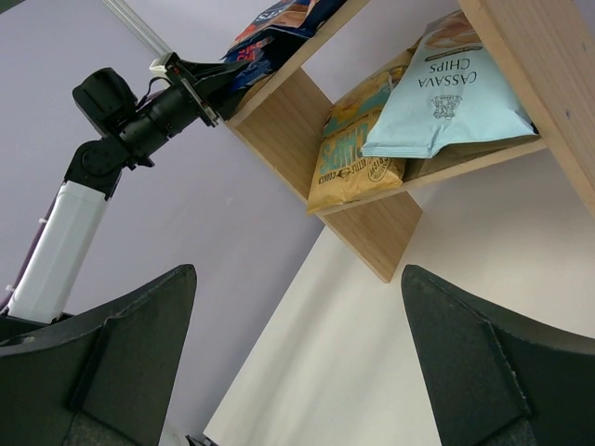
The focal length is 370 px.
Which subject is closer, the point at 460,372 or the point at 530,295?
the point at 460,372

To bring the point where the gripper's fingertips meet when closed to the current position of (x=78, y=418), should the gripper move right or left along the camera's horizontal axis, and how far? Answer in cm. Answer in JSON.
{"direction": "left", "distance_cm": 4.3}

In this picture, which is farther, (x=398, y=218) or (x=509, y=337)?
(x=398, y=218)

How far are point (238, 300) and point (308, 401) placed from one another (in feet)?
1.316

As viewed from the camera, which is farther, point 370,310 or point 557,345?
point 370,310

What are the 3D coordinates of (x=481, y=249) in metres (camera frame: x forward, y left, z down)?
(0.604, -0.300, 0.037)

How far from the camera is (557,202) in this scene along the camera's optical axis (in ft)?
1.825

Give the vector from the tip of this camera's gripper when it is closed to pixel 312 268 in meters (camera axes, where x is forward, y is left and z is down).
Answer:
(0.859, -0.034, 0.094)

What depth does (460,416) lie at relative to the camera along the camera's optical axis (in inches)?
3.81

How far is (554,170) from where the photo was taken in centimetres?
60.5

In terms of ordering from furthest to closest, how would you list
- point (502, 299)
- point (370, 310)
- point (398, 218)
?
point (398, 218)
point (370, 310)
point (502, 299)

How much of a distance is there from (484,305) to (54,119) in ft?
3.197

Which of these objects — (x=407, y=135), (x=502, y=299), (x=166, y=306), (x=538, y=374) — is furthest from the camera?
(x=502, y=299)

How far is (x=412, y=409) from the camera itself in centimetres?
49.2

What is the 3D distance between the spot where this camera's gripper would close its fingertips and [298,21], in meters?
0.328

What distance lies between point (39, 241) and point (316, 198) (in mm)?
387

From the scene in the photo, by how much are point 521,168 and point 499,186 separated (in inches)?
1.92

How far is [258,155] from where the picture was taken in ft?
1.969

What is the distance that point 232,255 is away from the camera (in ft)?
3.287

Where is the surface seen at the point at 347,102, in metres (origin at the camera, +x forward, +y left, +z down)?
(0.610, -0.077, -0.209)

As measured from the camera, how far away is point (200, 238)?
95.8 centimetres

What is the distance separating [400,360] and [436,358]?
496 mm

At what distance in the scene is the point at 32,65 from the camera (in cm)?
80.5

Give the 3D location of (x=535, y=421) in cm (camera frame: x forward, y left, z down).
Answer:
(6.7, -4.4, 3.6)

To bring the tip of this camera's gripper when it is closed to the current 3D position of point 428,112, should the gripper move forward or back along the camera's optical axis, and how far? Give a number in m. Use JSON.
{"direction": "forward", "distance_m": 0.253}

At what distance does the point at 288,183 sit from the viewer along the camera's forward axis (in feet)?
2.037

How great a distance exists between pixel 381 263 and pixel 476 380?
0.639 meters
